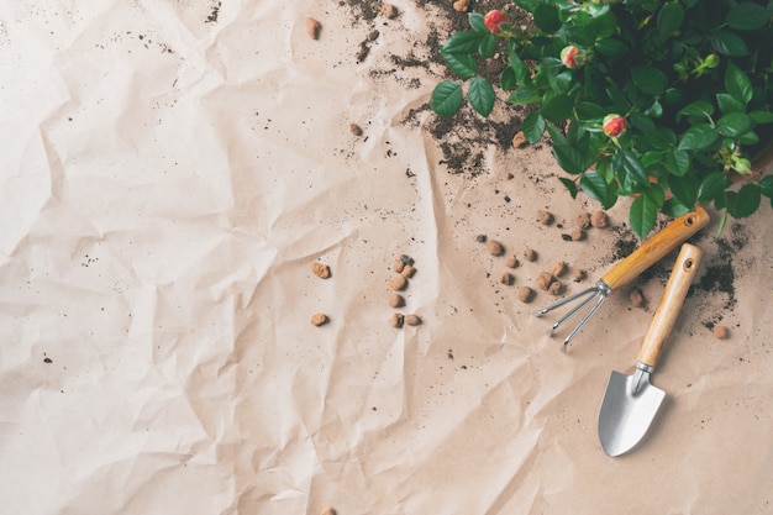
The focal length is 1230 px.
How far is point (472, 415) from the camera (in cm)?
116.4
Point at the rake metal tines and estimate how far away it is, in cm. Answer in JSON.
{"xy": [580, 304], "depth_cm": 115.1}
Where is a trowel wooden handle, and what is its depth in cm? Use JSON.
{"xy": [669, 304], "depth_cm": 113.7}
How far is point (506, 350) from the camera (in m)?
1.170
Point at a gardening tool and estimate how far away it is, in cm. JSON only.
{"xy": [636, 387], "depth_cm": 114.9}
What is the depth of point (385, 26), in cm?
121.4
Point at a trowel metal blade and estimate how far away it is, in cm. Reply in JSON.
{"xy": [626, 411], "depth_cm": 115.0}
